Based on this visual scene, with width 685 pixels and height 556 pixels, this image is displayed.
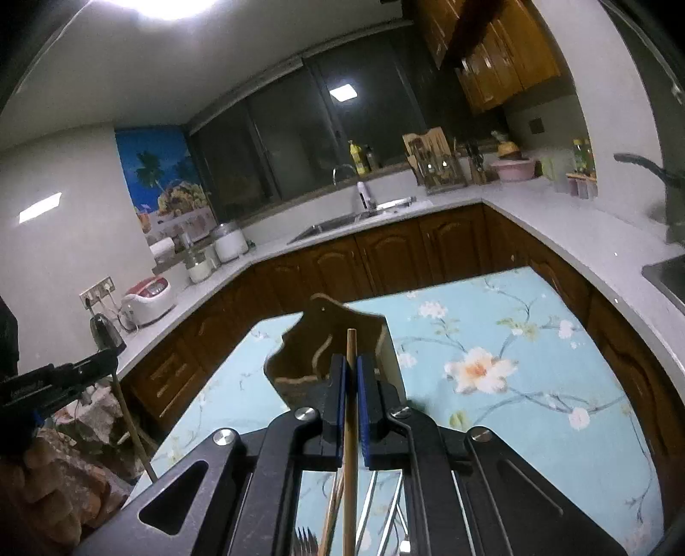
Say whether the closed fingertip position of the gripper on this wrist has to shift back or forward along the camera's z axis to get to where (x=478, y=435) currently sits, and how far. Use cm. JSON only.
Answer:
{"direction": "back", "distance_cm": 6.4}

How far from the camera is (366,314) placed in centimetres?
30.8

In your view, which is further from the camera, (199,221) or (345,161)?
(199,221)

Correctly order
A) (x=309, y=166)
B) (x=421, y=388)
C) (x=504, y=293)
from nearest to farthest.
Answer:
(x=421, y=388) → (x=504, y=293) → (x=309, y=166)

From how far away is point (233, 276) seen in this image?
145.9 cm

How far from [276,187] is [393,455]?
229.1 cm

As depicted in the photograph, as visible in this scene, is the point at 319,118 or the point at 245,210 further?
the point at 245,210

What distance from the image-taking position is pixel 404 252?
4.559 ft

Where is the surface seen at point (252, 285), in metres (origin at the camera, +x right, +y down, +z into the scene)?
(-0.599, -0.050, 1.608)

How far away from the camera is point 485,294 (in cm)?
50.2

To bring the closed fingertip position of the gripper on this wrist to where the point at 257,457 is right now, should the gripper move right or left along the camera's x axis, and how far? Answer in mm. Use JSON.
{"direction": "left", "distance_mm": 28}

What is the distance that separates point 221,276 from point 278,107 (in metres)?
1.46

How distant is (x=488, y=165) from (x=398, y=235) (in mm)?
867

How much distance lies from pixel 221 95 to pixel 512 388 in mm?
2659

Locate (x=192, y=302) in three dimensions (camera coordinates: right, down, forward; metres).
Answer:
(-0.791, 0.047, 1.184)

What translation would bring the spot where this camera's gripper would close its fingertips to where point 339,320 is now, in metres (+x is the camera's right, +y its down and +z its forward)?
(-0.010, -0.004, 0.189)

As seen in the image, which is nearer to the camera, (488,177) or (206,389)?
(206,389)

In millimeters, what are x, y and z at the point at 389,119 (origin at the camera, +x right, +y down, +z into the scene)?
(313, -1282, 1622)

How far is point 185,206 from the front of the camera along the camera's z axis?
1879 millimetres

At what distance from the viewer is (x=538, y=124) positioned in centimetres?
100.8

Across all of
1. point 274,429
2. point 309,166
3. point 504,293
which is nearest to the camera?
point 274,429

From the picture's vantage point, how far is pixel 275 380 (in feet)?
0.99

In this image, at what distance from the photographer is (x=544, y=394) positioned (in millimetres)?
251

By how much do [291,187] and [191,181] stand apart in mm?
969

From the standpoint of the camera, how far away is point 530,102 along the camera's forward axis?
0.93 meters

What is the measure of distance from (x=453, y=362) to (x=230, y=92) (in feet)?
8.37

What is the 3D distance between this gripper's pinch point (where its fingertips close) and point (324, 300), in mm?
189
